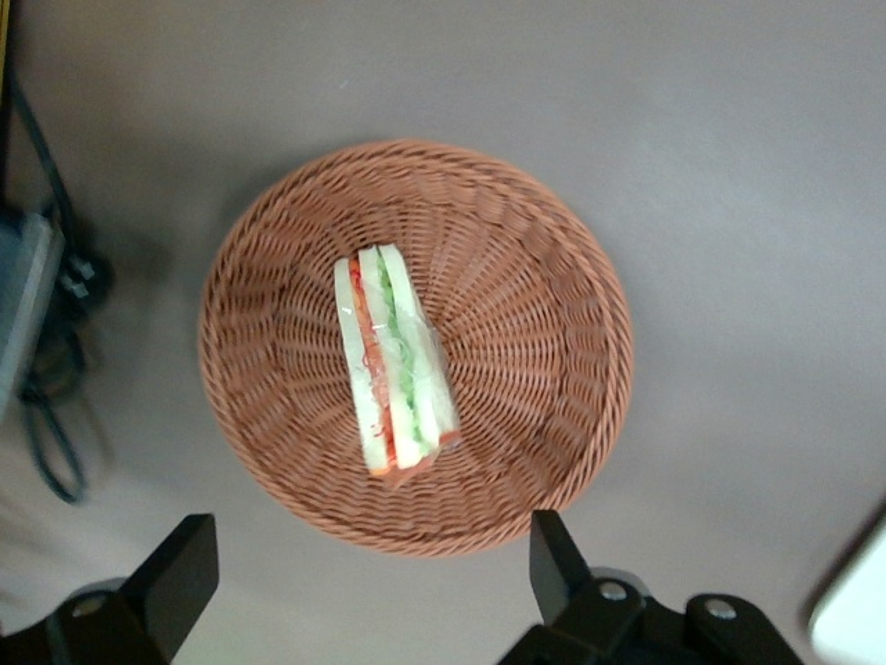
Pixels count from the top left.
At what distance from the camera does the basket at [555, 359] appear? Use cm. Return JSON.
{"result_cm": 39.3}
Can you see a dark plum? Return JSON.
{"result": false}
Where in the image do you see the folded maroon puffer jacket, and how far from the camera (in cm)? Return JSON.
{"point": null, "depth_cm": null}
Find a sandwich and give the pixel. Return JSON.
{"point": [393, 362]}
